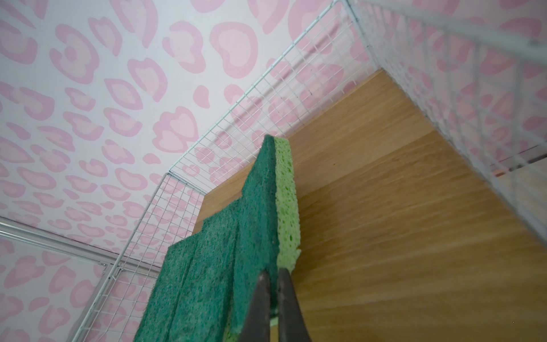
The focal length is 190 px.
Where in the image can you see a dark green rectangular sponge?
(266,189)

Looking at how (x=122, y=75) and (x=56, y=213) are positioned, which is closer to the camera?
(x=122, y=75)

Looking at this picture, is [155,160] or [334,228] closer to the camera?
[334,228]

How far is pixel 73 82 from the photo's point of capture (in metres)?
0.324

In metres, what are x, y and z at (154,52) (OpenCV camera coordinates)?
(-0.181, -0.172, 0.293)

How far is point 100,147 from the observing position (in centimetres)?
40.7

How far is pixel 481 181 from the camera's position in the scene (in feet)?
0.288

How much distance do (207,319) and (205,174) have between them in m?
0.351

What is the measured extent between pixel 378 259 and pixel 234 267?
9.6 centimetres

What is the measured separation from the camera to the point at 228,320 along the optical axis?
0.415 ft

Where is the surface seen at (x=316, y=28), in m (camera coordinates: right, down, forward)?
(0.061, -0.188, 0.268)

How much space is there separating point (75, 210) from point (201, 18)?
606mm

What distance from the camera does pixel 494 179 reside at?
8.3 centimetres

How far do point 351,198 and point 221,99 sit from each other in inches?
11.32

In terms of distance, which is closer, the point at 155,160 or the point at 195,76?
the point at 195,76

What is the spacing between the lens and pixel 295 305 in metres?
0.070

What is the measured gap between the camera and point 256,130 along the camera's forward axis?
1.238ft

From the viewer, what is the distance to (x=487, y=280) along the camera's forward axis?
0.235 ft
